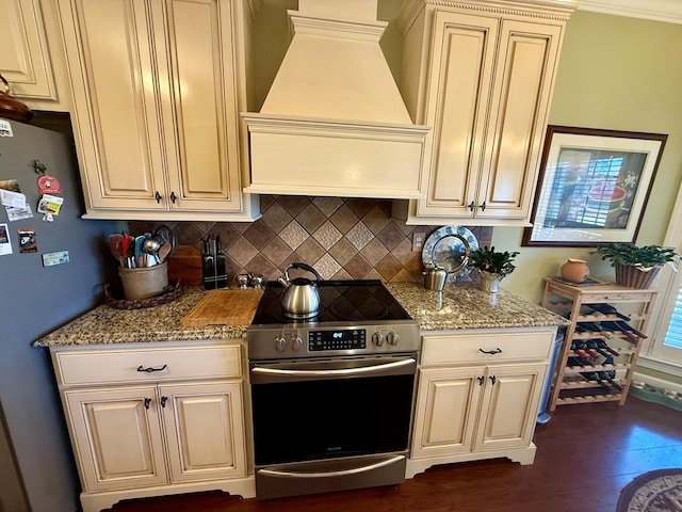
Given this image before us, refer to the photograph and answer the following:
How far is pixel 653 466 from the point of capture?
1.65 metres

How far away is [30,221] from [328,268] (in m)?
1.41

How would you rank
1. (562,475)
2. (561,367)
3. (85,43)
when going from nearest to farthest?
(85,43) → (562,475) → (561,367)

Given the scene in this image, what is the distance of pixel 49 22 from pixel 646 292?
3.83m

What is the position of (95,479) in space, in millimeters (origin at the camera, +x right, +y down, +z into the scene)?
(-1171, 1064, 1280)

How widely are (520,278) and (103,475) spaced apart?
9.38 feet

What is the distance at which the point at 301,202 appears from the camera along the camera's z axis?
5.81 feet

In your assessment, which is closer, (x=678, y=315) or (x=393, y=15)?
(x=393, y=15)

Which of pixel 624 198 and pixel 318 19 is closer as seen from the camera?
pixel 318 19

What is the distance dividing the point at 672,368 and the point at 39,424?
4.19 meters

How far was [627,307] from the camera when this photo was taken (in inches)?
90.9

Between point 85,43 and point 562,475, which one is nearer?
point 85,43

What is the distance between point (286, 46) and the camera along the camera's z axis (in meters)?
1.64

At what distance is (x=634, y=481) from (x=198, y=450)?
2451 millimetres

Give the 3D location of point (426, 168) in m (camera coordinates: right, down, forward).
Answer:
(0.48, -0.49, 1.49)

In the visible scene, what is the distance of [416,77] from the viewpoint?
4.91 feet

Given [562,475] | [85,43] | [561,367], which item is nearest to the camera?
[85,43]

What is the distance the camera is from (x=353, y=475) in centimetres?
139

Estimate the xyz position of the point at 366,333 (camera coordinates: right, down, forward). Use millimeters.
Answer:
(116, 359, 1248)

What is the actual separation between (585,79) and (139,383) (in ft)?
10.7

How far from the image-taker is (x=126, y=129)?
50.3 inches

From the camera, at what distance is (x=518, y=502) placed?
56.5 inches

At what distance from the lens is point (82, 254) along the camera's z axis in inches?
52.5
